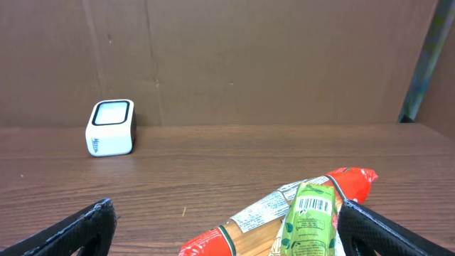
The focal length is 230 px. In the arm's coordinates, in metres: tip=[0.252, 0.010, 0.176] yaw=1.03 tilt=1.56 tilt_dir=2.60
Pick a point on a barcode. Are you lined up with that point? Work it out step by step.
Barcode: at (310, 203)
Spot straight below the gripper: below the image
Offset right in the image ~ 0.086 m
Offset up in the image ~ 0.111 m
Image right, in the arm's axes = (cos(yaw), sin(yaw)) = (cos(1.03), sin(1.03)) = (0.515, 0.857)
Image up, in the arm's axes = (-sin(yaw), cos(yaw)) = (-0.857, 0.515)
Move = offset right * image right + offset up * image up = 0.086 * (0.515, 0.857) + 0.111 * (-0.857, 0.515) = (-0.051, 0.131) m
Goal = tip + move = (0.252, 0.010) + (-0.051, 0.131) = (0.201, 0.141) m
Distance to move = sqrt((-0.051)**2 + 0.131**2) = 0.141 m
Lined up (within 0.02 m)? 0.141 >= 0.02, so no
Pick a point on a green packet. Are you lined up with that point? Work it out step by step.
Green packet: at (310, 220)
Spot straight below the gripper: below the image
Offset right in the image ~ 0.079 m
Offset up in the image ~ 0.090 m
Image right, in the arm's axes = (cos(yaw), sin(yaw)) = (cos(1.03), sin(1.03)) = (0.515, 0.857)
Image up, in the arm's axes = (-sin(yaw), cos(yaw)) = (-0.857, 0.515)
Move = offset right * image right + offset up * image up = 0.079 * (0.515, 0.857) + 0.090 * (-0.857, 0.515) = (-0.036, 0.114) m
Goal = tip + move = (0.252, 0.010) + (-0.036, 0.114) = (0.216, 0.124) m
Distance to move = sqrt((-0.036)**2 + 0.114**2) = 0.120 m
Lined up (within 0.02 m)? 0.120 >= 0.02, so no
